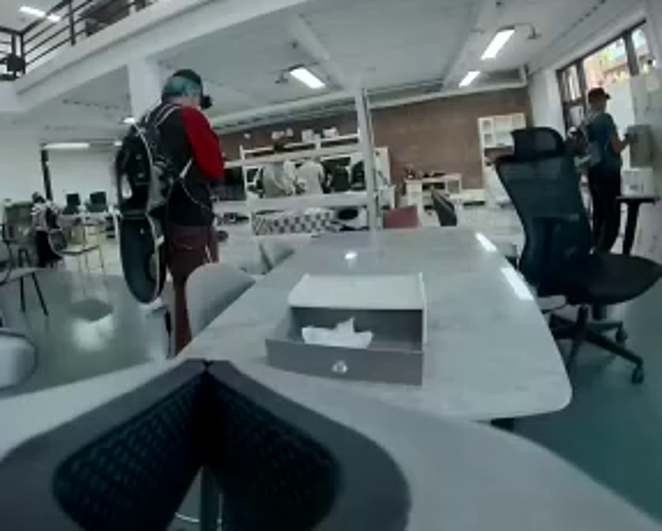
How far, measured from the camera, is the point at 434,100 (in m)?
5.326

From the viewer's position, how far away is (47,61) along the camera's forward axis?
2.812 meters

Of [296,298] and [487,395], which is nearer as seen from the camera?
[487,395]

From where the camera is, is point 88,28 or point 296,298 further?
point 88,28

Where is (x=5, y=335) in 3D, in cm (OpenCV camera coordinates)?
(-16.5, 4.7, 13.4)

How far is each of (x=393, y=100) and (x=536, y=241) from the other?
4.541m

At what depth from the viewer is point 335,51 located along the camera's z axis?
13.593 ft

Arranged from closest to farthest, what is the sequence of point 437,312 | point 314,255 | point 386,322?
point 386,322
point 437,312
point 314,255

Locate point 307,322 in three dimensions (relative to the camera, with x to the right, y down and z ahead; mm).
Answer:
(-41, 108, 679)

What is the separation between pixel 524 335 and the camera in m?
0.624

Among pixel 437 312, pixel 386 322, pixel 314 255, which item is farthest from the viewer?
pixel 314 255

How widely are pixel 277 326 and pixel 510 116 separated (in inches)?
231.82

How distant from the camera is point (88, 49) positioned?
263.7 cm

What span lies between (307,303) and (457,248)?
0.708 meters

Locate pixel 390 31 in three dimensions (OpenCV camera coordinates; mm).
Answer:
(872, -2706, 3697)

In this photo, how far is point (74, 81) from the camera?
112.86 inches

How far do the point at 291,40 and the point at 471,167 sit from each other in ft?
11.489

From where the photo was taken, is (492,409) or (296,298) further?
(296,298)

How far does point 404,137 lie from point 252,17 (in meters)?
3.690

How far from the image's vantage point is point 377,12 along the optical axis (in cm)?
318.9

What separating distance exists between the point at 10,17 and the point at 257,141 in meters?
4.182

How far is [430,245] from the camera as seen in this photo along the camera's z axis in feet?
4.122

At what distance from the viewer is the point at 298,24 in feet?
9.977
